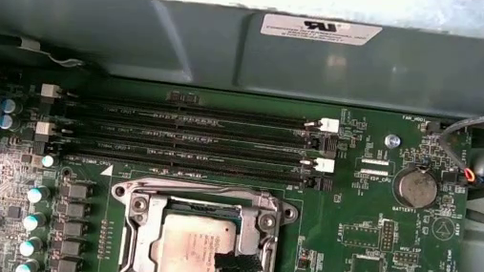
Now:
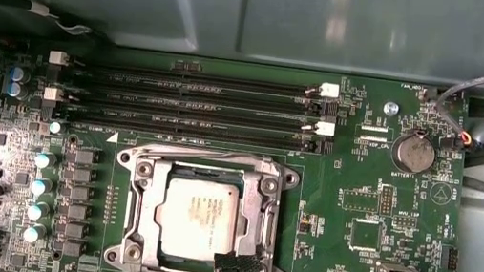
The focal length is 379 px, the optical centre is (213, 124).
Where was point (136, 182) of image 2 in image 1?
[130, 218]
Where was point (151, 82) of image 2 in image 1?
[146, 114]
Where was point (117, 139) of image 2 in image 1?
[112, 172]
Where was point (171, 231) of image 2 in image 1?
[166, 268]
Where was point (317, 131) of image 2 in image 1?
[316, 167]
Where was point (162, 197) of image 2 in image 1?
[158, 232]
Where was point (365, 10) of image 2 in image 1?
[366, 60]
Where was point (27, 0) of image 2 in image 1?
[17, 37]
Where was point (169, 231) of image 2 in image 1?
[165, 268]
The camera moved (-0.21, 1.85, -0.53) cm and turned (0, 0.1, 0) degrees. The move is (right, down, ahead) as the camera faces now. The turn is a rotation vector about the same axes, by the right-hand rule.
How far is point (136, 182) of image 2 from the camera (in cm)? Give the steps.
Same point in image 1: (130, 218)
Lens distortion: small
Without the rotation = (130, 218) rotated by (0, -0.1, 0) degrees = (129, 218)
Parallax in y = 218 - 182 = 36 px
Pixels from centre = 218 - 124 = 94 px
Depth = (focal length · move down - pixels from centre · move ahead) / parallax = (379 · 1.85 - 94 · (-0.53)) / 36 = (701.15 - (-49.82)) / 36 = 750.97 / 36 = 20.9 cm
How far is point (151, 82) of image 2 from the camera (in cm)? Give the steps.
Same point in image 1: (146, 114)
Lens distortion: small
Without the rotation = (146, 114) rotated by (0, -0.1, 0) degrees = (145, 114)
Parallax in y = 114 - 82 = 32 px
Pixels from centre = 114 - 124 = -10 px
Depth = (focal length · move down - pixels from centre · move ahead) / parallax = (379 · 1.85 - (-10) · (-0.53)) / 32 = (701.15 - 5.3) / 32 = 695.85 / 32 = 21.7 cm
